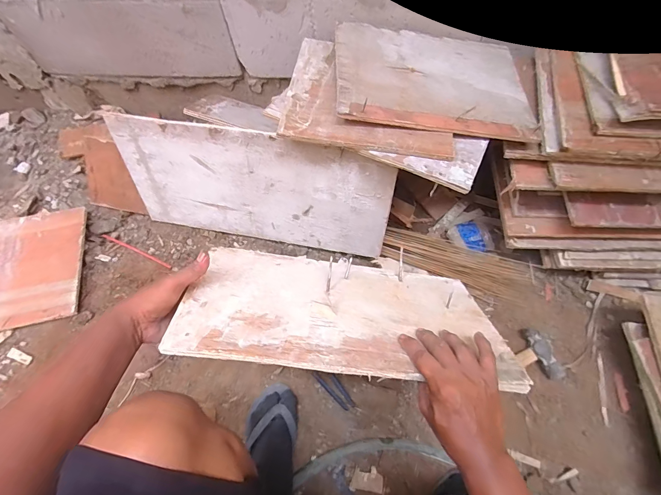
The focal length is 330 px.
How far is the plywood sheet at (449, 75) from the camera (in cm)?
69.8
